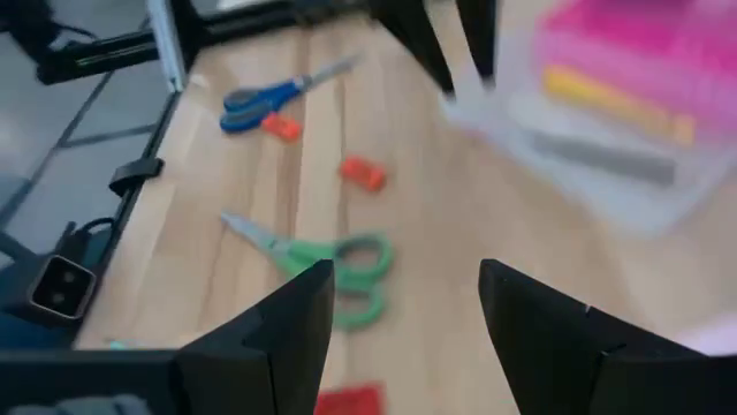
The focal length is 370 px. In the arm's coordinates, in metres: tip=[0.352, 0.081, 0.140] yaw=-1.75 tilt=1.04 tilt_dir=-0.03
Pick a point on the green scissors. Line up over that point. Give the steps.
Green scissors: at (295, 254)
Where the gripper would land: (449, 387)
Offset right in the picture ≈ -0.109 m
Offset up in the picture ≈ 0.101 m
Picture right, in the arm's axes = (cos(yaw), sin(yaw)) = (cos(-1.75), sin(-1.75)) = (-0.178, -0.984)
Picture up, in the arm's axes = (-sin(yaw), cos(yaw)) = (0.984, -0.178)
Move = offset right × picture right + offset up × picture up = -0.109 × (-0.178, -0.984) + 0.101 × (0.984, -0.178) = (0.119, 0.089) m
Goal = tip + move = (0.352, 0.081) + (0.119, 0.089) = (0.471, 0.170) m
Length of the move = √(0.119² + 0.089²) = 0.149 m
Lined up before moving (within 0.02 m)? 0.149 ≥ 0.02, so no
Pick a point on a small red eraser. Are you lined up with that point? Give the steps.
Small red eraser: at (362, 172)
Where the gripper would land: (449, 387)
Offset right in the picture ≈ -0.055 m
Offset up in the picture ≈ 0.182 m
Picture right, in the arm's axes = (cos(yaw), sin(yaw)) = (cos(-1.75), sin(-1.75)) = (-0.178, -0.984)
Picture up, in the arm's axes = (-sin(yaw), cos(yaw)) = (0.984, -0.178)
Move = offset right × picture right + offset up × picture up = -0.055 × (-0.178, -0.984) + 0.182 × (0.984, -0.178) = (0.189, 0.022) m
Goal = tip + move = (0.352, 0.081) + (0.189, 0.022) = (0.541, 0.103) m
Length of the move = √(0.189² + 0.022²) = 0.190 m
Lined up (within 0.02 m)? 0.190 ≥ 0.02, so no
